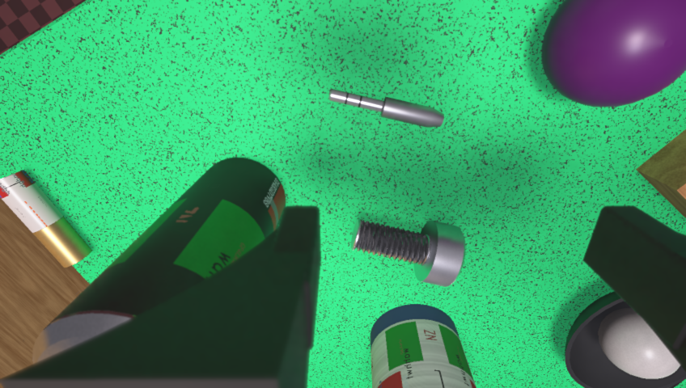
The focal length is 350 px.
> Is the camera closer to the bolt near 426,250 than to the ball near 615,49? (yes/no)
no
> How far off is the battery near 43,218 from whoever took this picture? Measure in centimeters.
Maybe 21.8 centimeters.
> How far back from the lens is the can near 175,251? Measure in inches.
Around 4.8 inches.
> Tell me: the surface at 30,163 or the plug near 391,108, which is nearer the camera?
The plug near 391,108 is in front.
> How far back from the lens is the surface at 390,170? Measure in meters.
Estimated at 0.213 meters.
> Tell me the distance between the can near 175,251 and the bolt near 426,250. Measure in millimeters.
Estimated: 138 millimeters.
